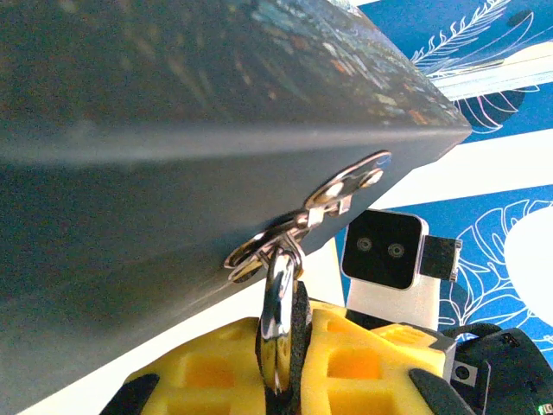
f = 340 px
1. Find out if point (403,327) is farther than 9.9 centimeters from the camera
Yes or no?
Yes
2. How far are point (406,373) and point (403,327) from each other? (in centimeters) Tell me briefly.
Just about 11.3 centimeters.
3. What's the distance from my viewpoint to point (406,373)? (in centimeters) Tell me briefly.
Maybe 6.2 centimeters.
